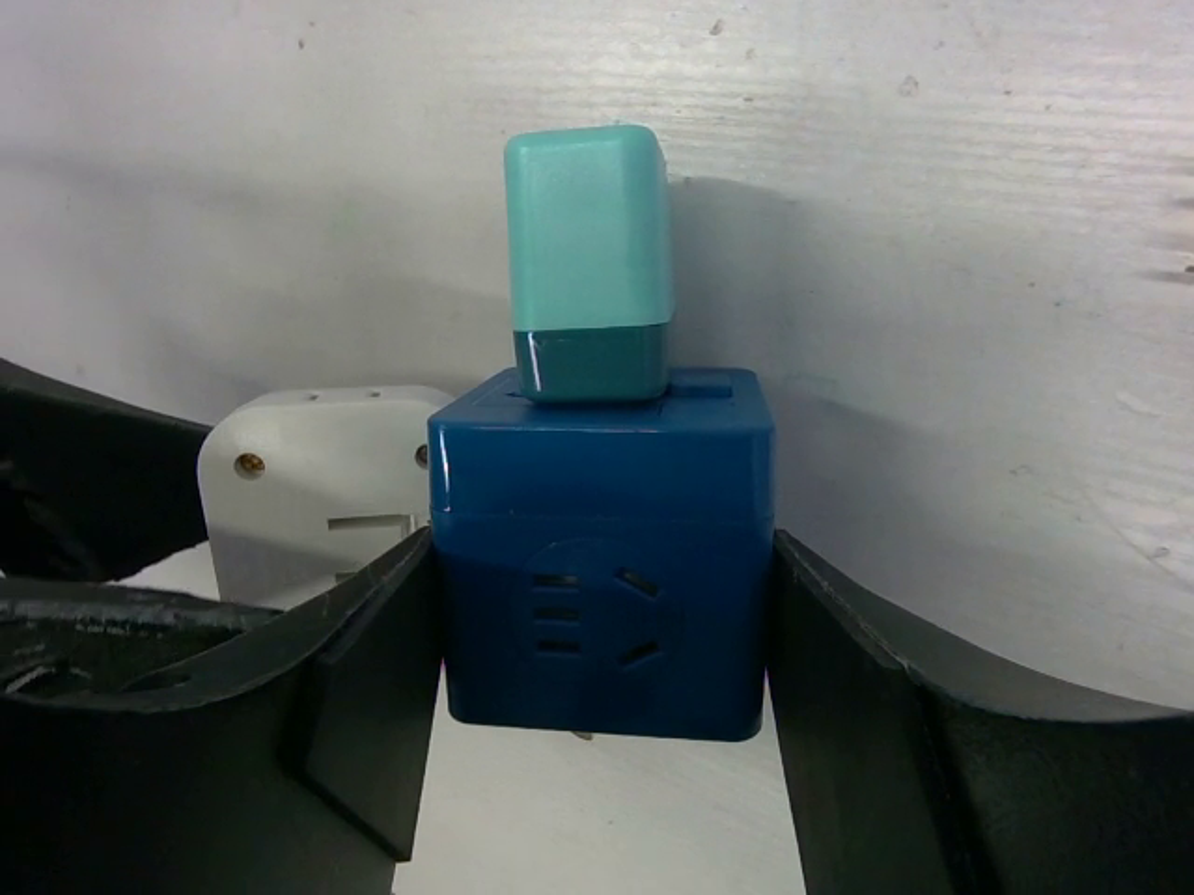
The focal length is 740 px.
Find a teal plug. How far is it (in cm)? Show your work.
Position in the image: (586, 191)
Edge pixels: (584, 129), (597, 399)
Span in pixels = sqrt((597 - 584)^2 + (399 - 129)^2) = 270 px
Real span: about 4.4 cm
Depth = focal length * real span / span in pixels = 740 * 4.4 / 270 = 12.1 cm
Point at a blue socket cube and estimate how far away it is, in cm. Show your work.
Position in the image: (603, 532)
Edge pixels: (439, 554), (769, 554)
Span in pixels = 769 - 439 = 330 px
Real span: about 5.6 cm
Depth = focal length * real span / span in pixels = 740 * 5.6 / 330 = 12.6 cm
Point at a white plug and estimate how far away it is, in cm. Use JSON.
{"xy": [312, 476], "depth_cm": 15.2}
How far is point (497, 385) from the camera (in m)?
0.15
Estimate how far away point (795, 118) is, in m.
0.15
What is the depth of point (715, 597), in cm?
12.3
